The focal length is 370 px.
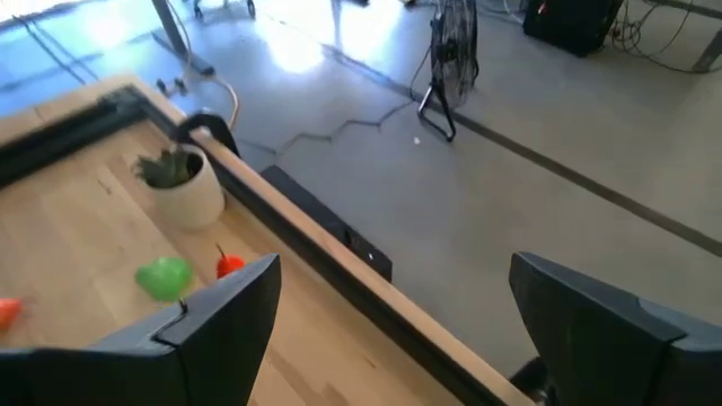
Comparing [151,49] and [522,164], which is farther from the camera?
[151,49]

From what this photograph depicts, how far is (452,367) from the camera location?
331 mm

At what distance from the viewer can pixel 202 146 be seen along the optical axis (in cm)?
53.1

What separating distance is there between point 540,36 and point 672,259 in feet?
5.61

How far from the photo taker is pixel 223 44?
249.6cm

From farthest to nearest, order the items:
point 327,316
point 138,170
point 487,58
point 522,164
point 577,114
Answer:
point 487,58
point 577,114
point 522,164
point 138,170
point 327,316

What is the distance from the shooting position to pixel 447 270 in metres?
1.38

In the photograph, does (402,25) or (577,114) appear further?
(402,25)

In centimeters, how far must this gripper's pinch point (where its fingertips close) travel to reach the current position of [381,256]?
70.1

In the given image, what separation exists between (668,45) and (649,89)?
555 mm

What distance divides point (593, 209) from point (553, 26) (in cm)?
145.4

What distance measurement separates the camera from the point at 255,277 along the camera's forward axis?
0.281 feet

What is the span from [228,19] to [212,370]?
319.4 centimetres

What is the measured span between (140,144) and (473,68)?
1.76m

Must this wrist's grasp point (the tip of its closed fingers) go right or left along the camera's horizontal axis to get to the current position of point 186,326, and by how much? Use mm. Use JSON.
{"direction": "left", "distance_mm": 42}

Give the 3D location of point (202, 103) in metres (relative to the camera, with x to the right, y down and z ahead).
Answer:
(-0.943, -0.569, 2.072)

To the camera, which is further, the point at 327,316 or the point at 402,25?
the point at 402,25

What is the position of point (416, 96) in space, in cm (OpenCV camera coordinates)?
(27.6, -60.1, 206.1)

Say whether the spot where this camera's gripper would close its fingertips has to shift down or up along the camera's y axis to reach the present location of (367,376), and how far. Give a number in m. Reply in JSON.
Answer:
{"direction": "down", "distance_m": 0.143}

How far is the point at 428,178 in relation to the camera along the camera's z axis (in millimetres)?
1667

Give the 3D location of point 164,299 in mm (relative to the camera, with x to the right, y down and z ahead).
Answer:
(-221, 104, 393)

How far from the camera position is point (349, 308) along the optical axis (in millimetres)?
383

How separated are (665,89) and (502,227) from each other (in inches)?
58.42

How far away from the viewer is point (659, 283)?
1.31 m

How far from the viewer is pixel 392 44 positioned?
244.4 centimetres

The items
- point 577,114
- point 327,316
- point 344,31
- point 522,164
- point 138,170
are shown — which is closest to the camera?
point 327,316

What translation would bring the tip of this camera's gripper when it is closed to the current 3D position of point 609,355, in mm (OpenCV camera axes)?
(36, 11, -39)
